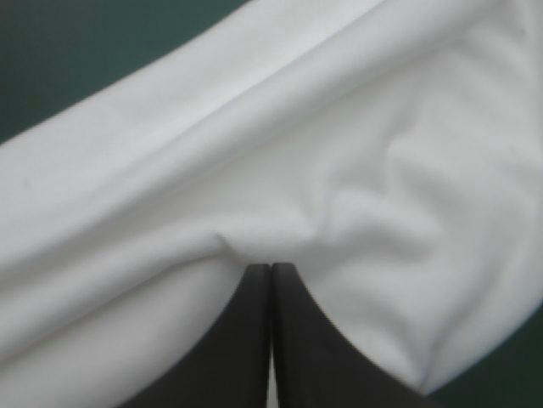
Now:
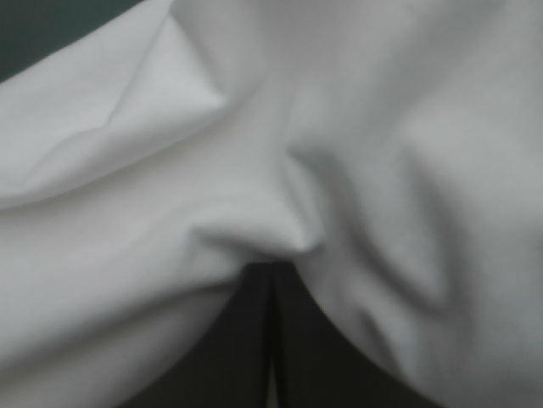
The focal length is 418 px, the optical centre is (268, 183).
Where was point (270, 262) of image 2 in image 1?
moved
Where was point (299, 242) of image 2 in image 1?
[294, 231]
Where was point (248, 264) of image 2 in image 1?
moved
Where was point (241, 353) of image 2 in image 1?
on the gripper
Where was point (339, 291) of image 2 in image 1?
[327, 271]
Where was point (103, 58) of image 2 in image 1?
[146, 94]
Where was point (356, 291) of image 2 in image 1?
[340, 271]
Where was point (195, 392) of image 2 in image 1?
on the gripper
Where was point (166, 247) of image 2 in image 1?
[193, 234]
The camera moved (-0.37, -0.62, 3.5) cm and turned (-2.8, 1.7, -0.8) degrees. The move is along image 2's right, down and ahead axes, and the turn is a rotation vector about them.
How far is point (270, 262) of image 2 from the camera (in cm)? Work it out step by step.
In image 1: it moved, so can't triangulate
Depth by eye ≈ 11.5 cm
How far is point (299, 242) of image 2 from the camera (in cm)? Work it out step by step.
In image 1: (294, 231)
Lens distortion: small
Without the rotation = (294, 231) rotated by (2.8, -1.7, 0.8) degrees = (281, 211)
Parallax in y = 211 - 242 = -31 px
Pixels from centre = 211 - 183 = 28 px
Depth = (focal length × move down - pixels from centre × move ahead) / parallax = (418 × (-0.62) - 28 × 3.5) / (-31) = (-259.16 - 98) / (-31) = -357.16 / (-31) = 11.5 cm
